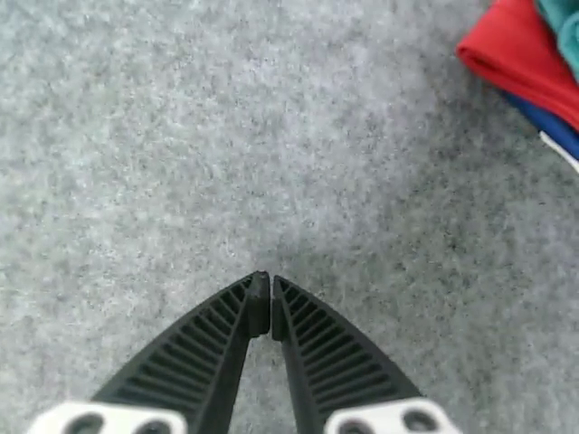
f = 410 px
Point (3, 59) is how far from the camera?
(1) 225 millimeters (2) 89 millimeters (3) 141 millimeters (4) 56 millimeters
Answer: (3)
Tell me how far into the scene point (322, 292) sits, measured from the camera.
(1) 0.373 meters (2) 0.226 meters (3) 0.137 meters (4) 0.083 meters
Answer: (3)
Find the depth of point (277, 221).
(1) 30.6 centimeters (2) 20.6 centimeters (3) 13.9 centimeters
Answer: (3)
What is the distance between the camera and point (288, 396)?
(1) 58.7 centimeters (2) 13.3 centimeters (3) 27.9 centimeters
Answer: (2)
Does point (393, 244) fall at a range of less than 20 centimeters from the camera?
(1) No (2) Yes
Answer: (2)
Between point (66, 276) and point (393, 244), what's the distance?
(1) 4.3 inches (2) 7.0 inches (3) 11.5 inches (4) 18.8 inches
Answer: (1)
